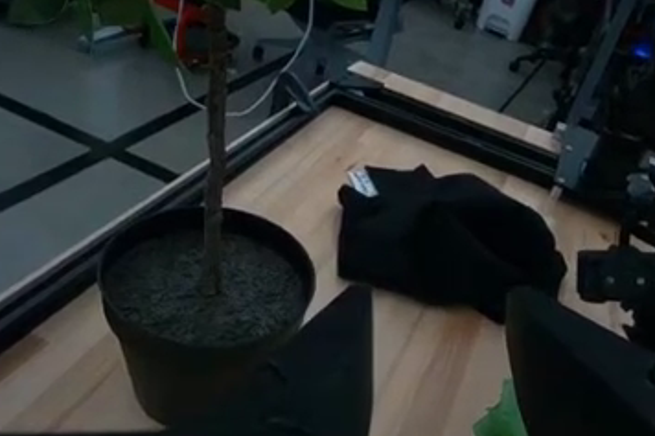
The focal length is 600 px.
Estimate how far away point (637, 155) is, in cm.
70.8
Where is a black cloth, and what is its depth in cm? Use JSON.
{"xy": [444, 243], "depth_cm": 50.7}
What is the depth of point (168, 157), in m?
2.23
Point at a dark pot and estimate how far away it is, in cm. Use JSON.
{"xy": [186, 374], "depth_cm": 31.3}
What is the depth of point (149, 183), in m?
2.07
